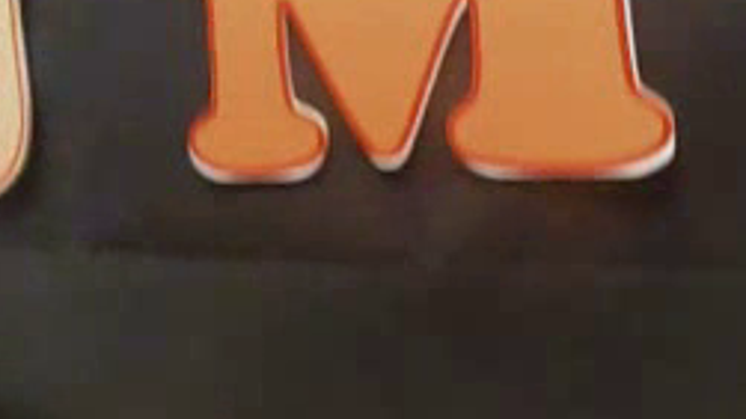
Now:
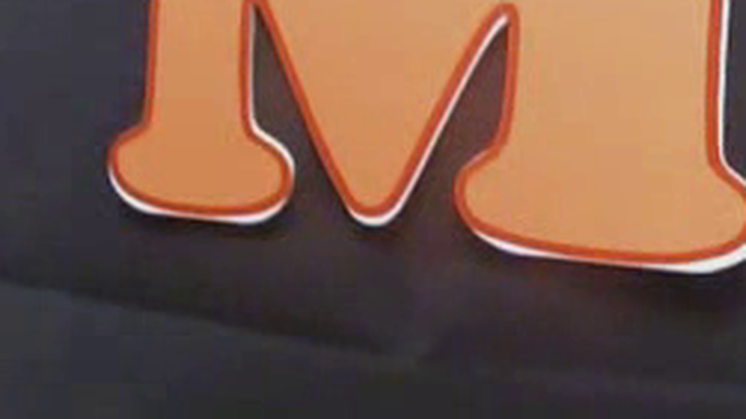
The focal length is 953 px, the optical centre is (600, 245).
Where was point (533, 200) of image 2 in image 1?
[502, 133]
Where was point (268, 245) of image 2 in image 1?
[315, 194]
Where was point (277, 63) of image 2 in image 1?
[307, 55]
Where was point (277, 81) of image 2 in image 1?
[308, 68]
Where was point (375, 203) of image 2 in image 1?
[390, 151]
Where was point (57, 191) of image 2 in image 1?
[149, 174]
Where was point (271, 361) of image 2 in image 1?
[327, 286]
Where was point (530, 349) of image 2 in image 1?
[522, 253]
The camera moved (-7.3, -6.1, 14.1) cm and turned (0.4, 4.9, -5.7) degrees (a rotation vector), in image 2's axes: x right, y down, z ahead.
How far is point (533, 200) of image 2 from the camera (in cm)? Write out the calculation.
In image 1: (502, 133)
Lens distortion: too large to triangulate
Depth: about 47.9 cm
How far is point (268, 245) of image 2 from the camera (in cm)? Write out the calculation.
In image 1: (315, 194)
Lens distortion: too large to triangulate
Depth: about 50.9 cm
